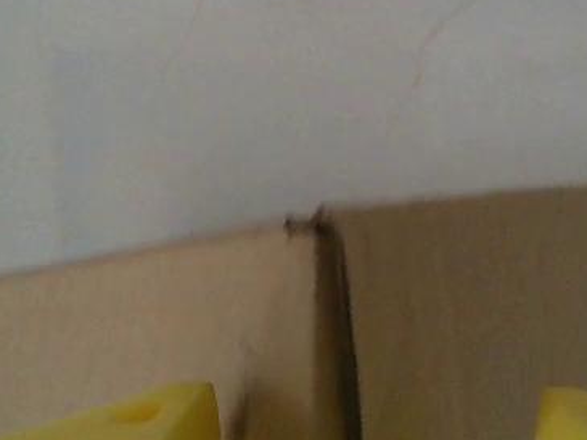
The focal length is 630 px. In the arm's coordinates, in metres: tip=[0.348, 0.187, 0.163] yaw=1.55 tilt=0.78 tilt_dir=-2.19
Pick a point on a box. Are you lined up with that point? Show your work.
Box: at (502, 301)
Where the gripper would land if lowered straight down: (379, 413)
Offset right in the image ~ 0.004 m
Offset up in the image ~ 0.012 m
Image right, in the arm's axes = (cos(yaw), sin(yaw)) = (cos(1.55), sin(1.55)) = (0.021, 1.000)
Image up, in the arm's axes = (-sin(yaw), cos(yaw)) = (-1.000, 0.021)
Move = offset right * image right + offset up * image up = 0.004 * (0.021, 1.000) + 0.012 * (-1.000, 0.021) = (-0.012, 0.004) m
New position = tip + move = (0.348, 0.187) + (-0.012, 0.004) = (0.336, 0.191) m
Length of the move = sqrt((-0.012)**2 + 0.004**2) = 0.013 m
Lined up (within 0.02 m)? 0.013 < 0.02, so yes
